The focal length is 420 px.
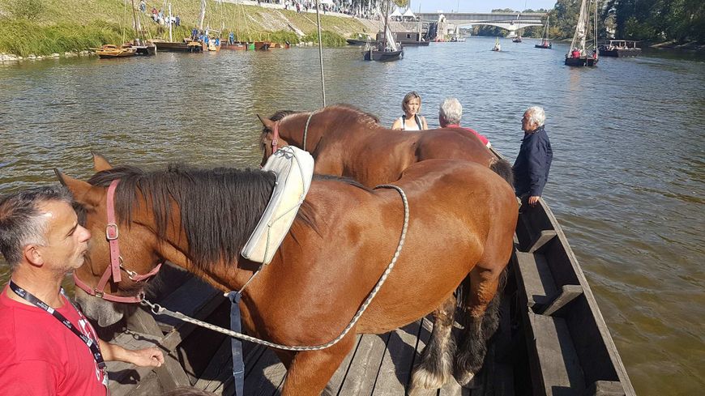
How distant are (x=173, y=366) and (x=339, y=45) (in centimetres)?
6234

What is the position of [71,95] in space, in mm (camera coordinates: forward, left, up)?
(16531, 11162, 4091)

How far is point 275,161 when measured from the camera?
1.98 metres

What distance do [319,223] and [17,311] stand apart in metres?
1.13

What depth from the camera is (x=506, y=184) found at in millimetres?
2924

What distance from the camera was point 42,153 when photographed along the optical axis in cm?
970

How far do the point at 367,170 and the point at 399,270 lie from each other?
2.07m

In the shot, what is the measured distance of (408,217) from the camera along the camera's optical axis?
219 centimetres

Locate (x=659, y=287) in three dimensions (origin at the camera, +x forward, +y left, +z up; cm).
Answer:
(552, -407, -119)

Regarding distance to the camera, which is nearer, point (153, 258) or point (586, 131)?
point (153, 258)

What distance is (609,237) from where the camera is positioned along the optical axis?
6.84m

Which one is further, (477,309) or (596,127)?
(596,127)

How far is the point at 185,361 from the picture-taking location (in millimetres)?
2857

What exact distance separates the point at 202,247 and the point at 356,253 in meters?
0.70

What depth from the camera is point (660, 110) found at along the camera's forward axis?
16859 mm

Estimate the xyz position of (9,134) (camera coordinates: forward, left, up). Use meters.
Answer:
(11.07, 9.14, 1.68)

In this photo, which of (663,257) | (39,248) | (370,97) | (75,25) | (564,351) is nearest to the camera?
(39,248)

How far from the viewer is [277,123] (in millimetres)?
4621

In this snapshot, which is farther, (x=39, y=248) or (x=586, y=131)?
(x=586, y=131)

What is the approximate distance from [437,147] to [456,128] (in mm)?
490

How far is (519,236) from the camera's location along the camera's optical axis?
15.6 ft

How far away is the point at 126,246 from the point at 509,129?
13.7 m

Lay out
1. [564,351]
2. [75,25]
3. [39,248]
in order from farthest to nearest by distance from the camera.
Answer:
[75,25]
[564,351]
[39,248]
